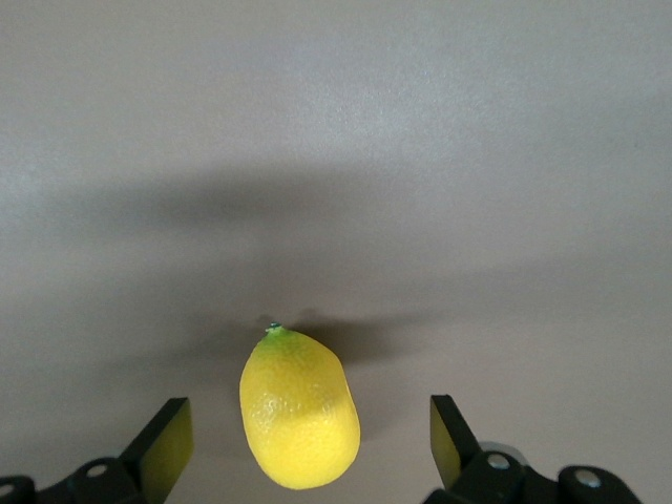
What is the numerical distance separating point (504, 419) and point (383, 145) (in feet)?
0.63

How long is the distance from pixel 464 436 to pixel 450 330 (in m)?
0.13

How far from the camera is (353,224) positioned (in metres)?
0.23

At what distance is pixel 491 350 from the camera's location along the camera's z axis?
251 mm

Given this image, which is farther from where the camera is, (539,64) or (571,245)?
(571,245)

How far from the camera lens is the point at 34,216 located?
0.23 metres

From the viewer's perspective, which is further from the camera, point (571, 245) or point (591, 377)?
point (591, 377)

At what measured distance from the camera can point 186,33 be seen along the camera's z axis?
0.21m

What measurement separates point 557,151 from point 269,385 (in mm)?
200

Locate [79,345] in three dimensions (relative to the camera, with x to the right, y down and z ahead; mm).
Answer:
(-157, 56, 244)

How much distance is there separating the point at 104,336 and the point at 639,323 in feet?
1.07

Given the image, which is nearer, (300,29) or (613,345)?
(300,29)

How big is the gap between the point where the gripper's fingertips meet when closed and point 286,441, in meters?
0.05

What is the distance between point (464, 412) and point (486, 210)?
0.13 metres

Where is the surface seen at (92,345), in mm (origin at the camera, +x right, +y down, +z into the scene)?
(-149, 56, 244)

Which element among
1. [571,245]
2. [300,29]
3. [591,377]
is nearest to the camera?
[300,29]

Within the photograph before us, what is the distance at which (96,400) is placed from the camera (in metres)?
0.25

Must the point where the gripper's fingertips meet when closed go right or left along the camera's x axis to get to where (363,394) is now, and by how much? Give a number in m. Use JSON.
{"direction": "right", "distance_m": 0.027}

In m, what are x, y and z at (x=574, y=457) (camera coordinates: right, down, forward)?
(0.159, 0.137, 0.270)

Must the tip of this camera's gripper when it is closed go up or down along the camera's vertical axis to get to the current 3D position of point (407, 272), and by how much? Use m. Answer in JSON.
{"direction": "up", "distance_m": 0.049}

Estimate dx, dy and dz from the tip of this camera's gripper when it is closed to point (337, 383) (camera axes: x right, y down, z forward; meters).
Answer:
(0.010, 0.010, 0.054)

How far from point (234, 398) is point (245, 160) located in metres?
0.15

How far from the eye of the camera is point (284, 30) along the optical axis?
0.679ft

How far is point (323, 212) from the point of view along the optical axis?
229mm

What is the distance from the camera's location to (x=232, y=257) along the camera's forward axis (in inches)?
9.21

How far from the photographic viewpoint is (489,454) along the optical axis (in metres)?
0.11

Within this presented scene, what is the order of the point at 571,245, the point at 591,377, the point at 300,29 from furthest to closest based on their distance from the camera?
the point at 591,377
the point at 571,245
the point at 300,29
